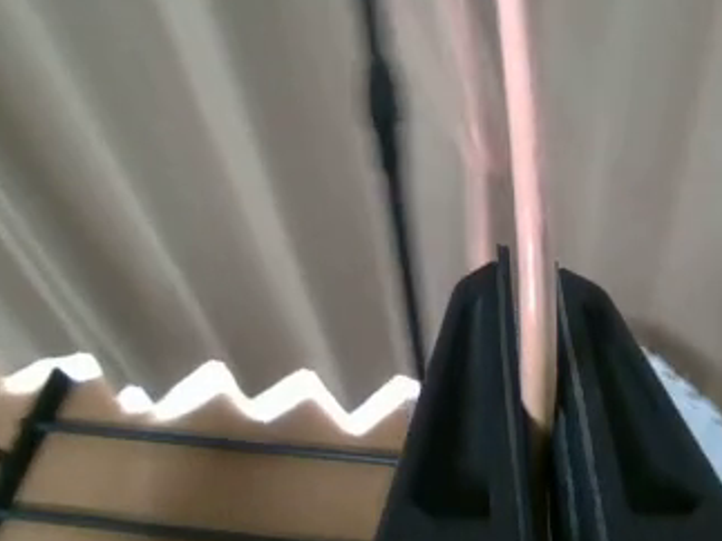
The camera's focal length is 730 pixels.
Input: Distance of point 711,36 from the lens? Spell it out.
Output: Six hundred eighty-eight millimetres
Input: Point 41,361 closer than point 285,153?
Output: No
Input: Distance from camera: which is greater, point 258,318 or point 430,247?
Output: Point 258,318
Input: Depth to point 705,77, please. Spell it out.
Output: Seven hundred twenty-four millimetres
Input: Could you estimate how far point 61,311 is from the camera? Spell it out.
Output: One thousand two hundred nine millimetres
